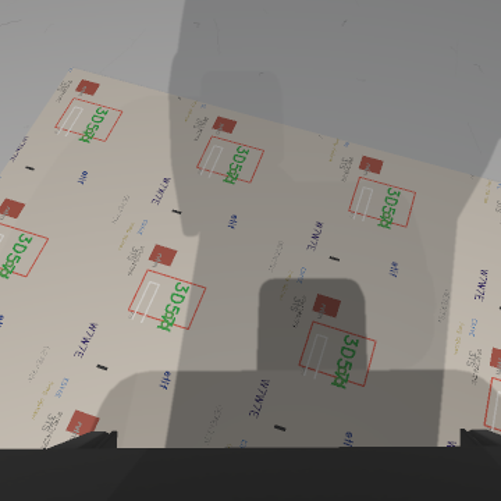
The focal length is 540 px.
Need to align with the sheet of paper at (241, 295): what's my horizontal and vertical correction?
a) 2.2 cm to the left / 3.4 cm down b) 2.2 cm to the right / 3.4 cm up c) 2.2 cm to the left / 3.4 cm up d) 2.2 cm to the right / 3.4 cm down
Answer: c)
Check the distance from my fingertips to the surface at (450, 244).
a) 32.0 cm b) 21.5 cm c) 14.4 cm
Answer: c)
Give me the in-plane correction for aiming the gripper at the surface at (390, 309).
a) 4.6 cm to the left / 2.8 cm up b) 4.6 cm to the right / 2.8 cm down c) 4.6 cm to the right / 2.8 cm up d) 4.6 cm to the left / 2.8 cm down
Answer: c)
